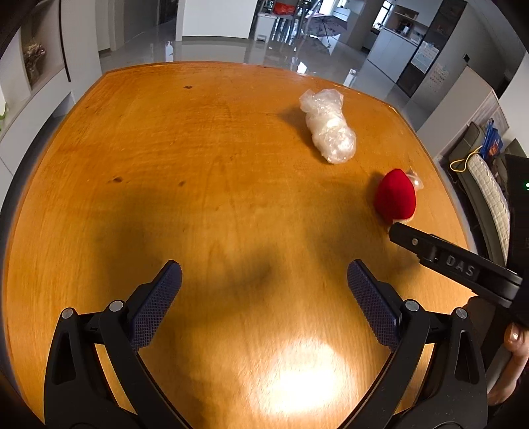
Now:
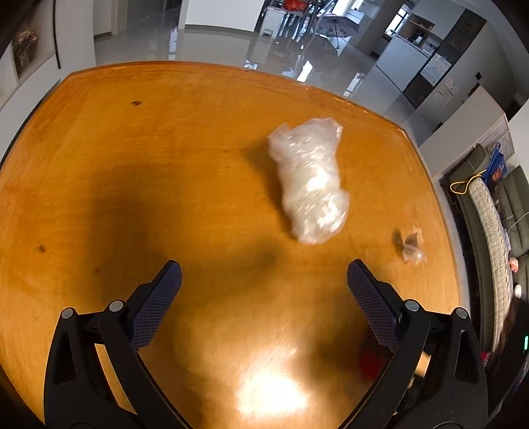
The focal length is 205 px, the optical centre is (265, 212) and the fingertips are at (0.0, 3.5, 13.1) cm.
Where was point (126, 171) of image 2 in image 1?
[197, 124]
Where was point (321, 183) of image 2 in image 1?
[336, 122]
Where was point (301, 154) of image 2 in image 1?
[321, 106]
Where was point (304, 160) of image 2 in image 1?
[323, 110]
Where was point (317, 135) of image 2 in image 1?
[328, 98]
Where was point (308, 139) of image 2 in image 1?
[323, 99]
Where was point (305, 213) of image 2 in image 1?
[329, 141]
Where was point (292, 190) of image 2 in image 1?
[318, 129]
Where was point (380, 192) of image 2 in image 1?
[378, 143]
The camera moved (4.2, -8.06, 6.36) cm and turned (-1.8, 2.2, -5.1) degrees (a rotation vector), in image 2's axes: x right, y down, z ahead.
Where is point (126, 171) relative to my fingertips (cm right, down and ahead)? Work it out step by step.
In image 1: (197, 124)
Lens distortion: too large to triangulate
Depth by eye ~ 14.6 cm
Right of the camera ~ -12.2 cm
Down from the camera ~ -3.6 cm
From the fingertips = (right, down, depth) - fingertips = (-12.2, -3.6, 14.6) - (0.0, 3.5, 13.1) = (-12.2, -7.1, 1.5) cm
Between the fingers? no
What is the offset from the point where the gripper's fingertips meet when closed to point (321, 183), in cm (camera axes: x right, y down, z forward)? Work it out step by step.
In image 1: (336, 122)
Lens distortion: too large to triangulate
Depth by eye ~ 15.7 cm
Right of the camera = (x - centre x) * depth / focal length = (321 - 265) * 15.7 / 205 = 4.3 cm
Down from the camera = (y - centre y) * depth / focal length = (183 - 212) * 15.7 / 205 = -2.2 cm
From the fingertips = (right, down, depth) - fingertips = (4.3, -2.2, 15.7) - (0.0, 3.5, 13.1) = (4.3, -5.7, 2.6) cm
Between the fingers? no
